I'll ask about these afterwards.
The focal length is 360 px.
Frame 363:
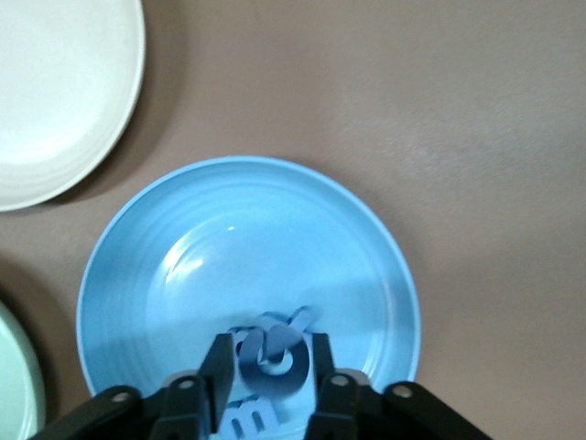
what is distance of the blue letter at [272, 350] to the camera 15.6 cm.
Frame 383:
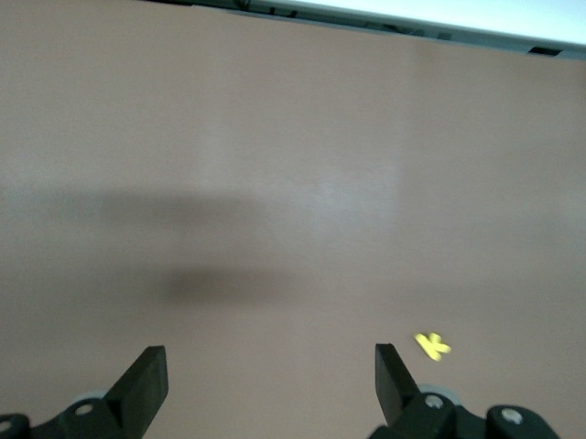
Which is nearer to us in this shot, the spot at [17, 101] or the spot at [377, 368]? The spot at [377, 368].
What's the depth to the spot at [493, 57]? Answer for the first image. 20.9 cm.
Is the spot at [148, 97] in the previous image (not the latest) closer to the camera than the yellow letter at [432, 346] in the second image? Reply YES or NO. YES.
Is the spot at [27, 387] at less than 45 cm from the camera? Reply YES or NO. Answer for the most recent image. YES.
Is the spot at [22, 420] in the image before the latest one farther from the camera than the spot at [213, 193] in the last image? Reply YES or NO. NO.
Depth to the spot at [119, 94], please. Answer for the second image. 33.3 cm.
